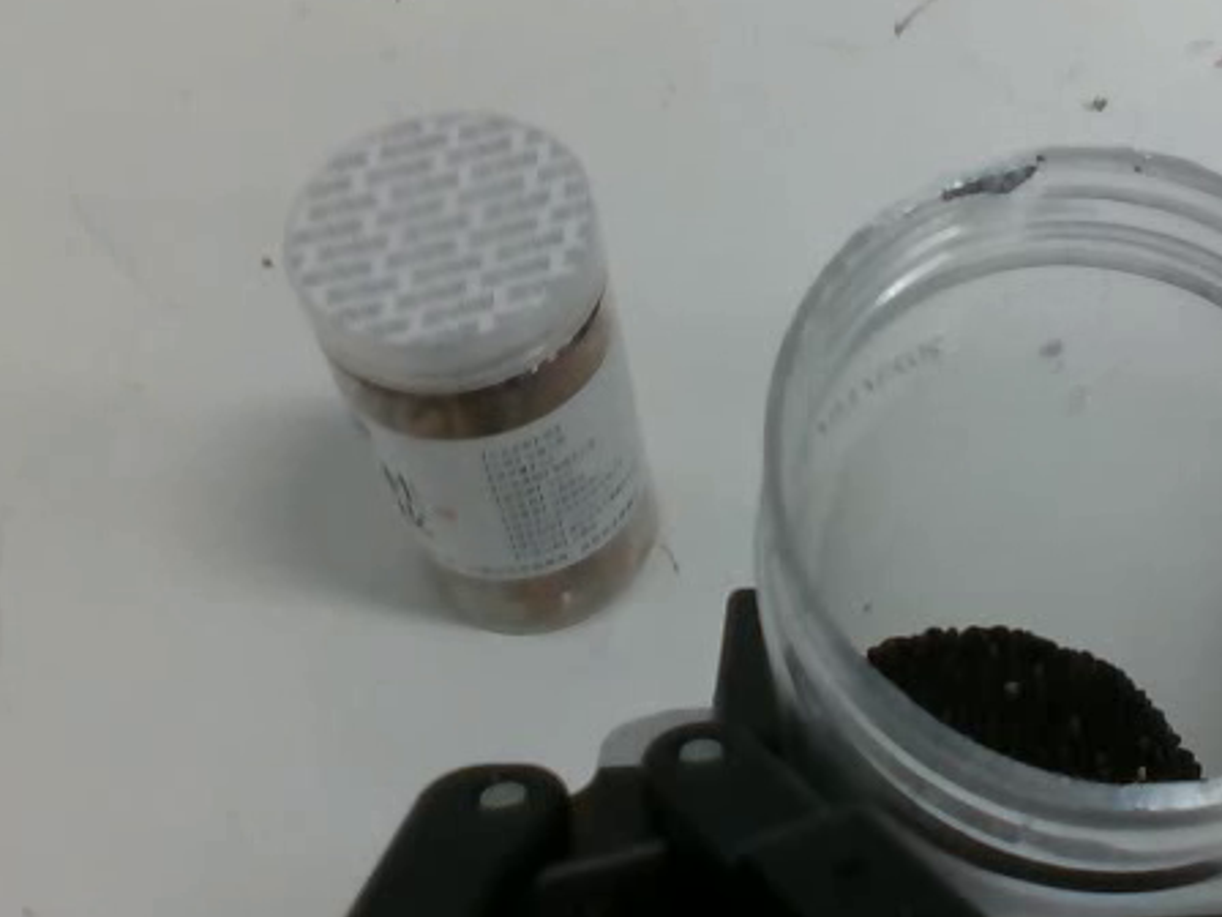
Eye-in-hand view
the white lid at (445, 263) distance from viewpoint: 33 cm
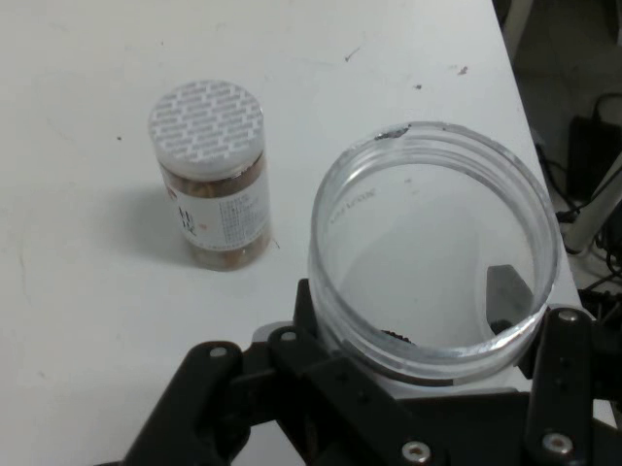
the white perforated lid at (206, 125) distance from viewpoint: 33 cm
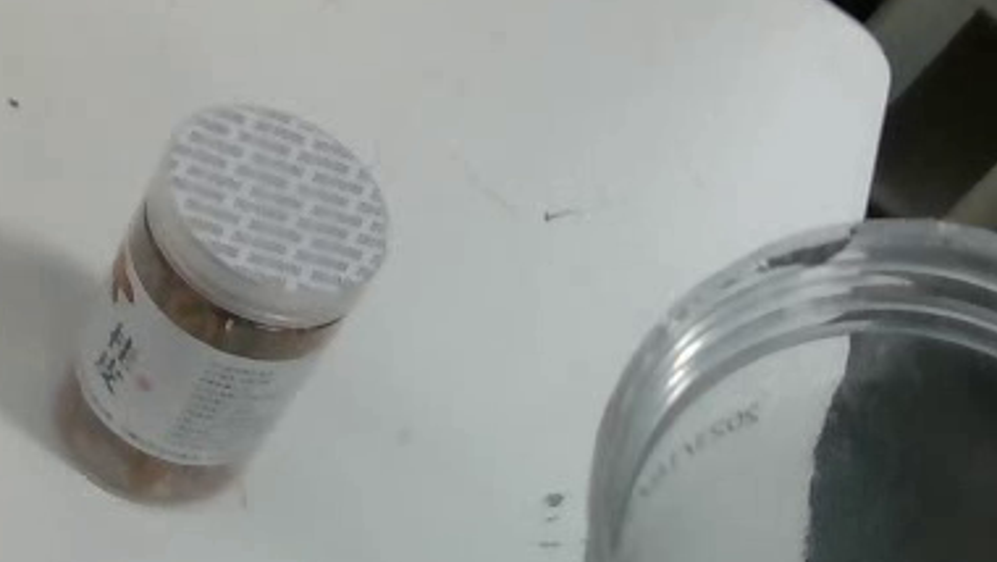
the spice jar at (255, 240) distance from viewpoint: 42 cm
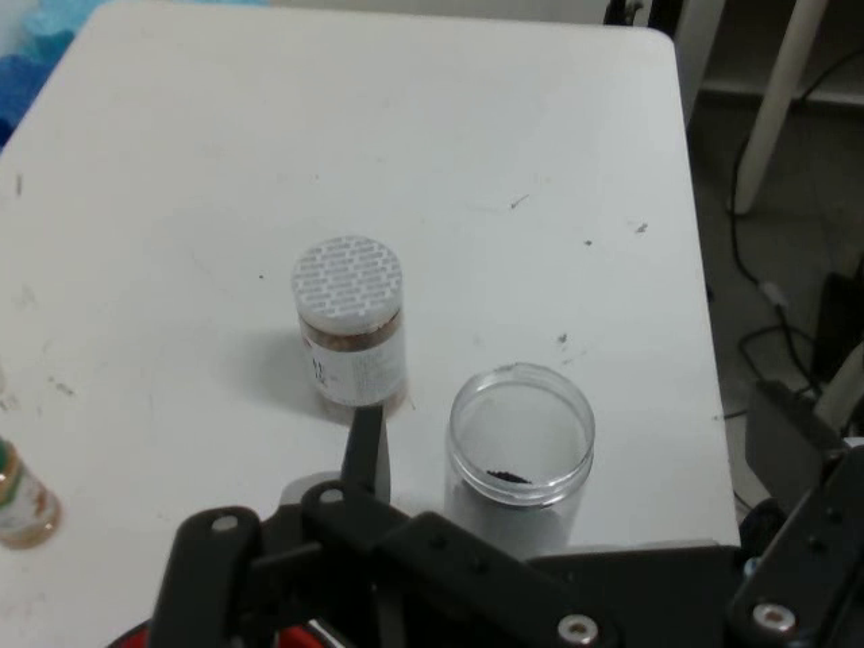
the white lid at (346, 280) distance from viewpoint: 46 cm
